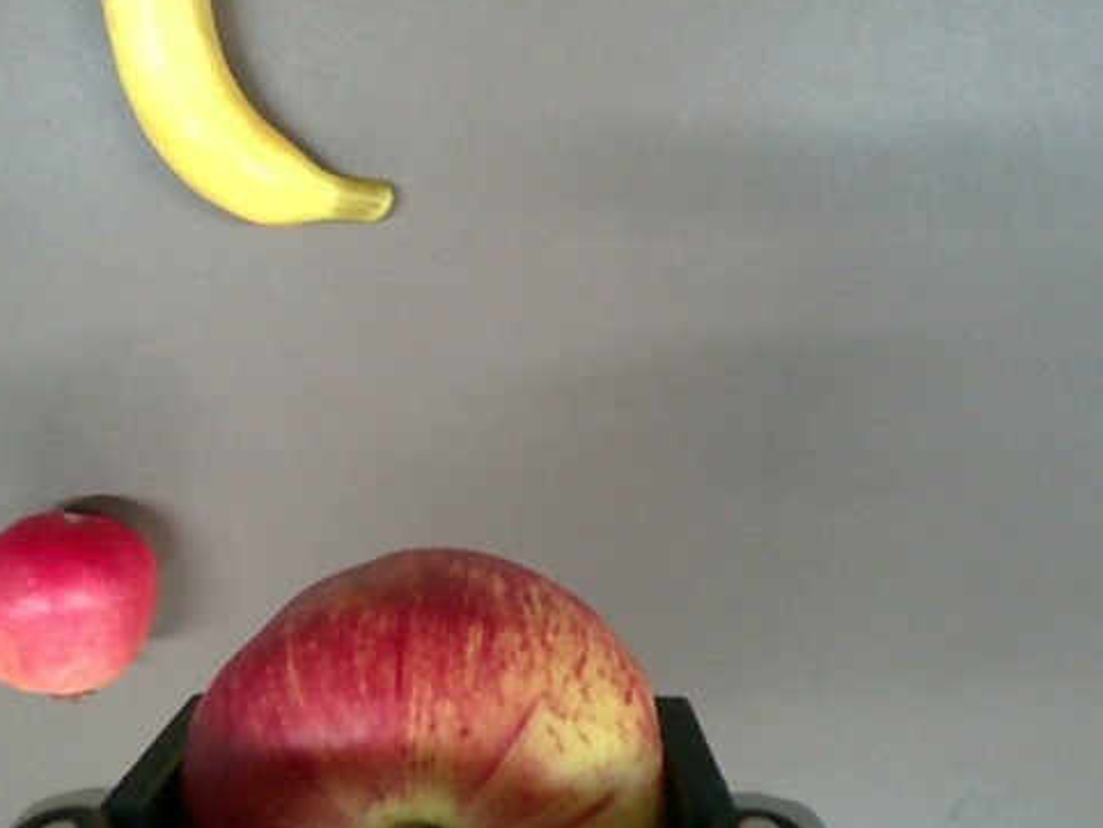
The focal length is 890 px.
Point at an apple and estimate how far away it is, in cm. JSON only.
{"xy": [423, 769], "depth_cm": 11.7}
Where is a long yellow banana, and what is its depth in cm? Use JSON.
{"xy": [218, 143], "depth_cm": 33.5}
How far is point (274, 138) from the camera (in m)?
0.346
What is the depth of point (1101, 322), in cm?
40.8
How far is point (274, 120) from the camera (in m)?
0.366
